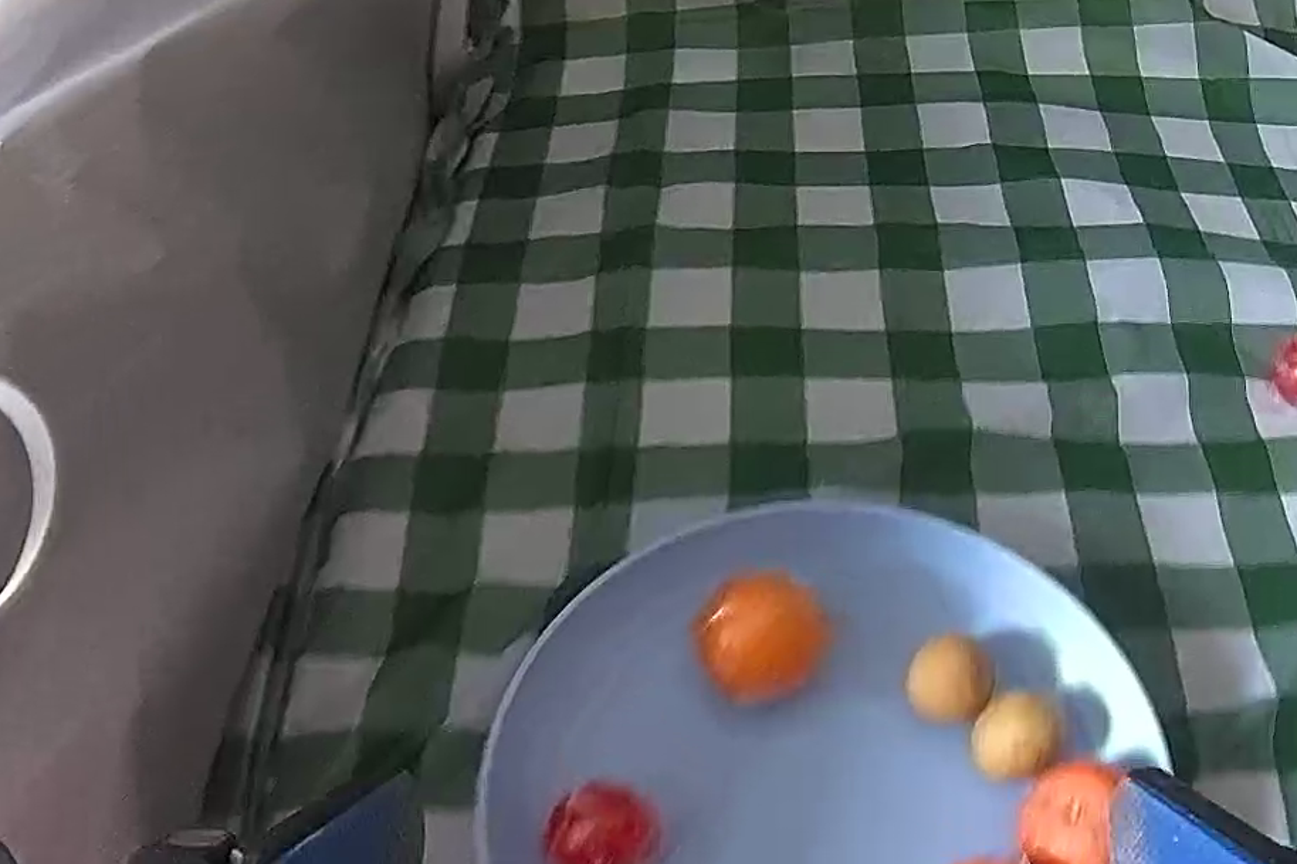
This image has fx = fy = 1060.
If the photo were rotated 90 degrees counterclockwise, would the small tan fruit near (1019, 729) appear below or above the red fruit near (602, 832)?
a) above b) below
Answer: a
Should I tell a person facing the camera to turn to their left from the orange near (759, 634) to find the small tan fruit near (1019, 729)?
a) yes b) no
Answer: a
